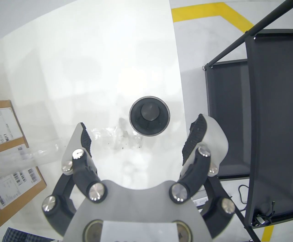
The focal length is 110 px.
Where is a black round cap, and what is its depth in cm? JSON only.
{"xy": [149, 119], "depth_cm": 15.0}
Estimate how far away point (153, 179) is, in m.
0.23
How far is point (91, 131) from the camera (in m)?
0.23
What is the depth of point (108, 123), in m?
0.22
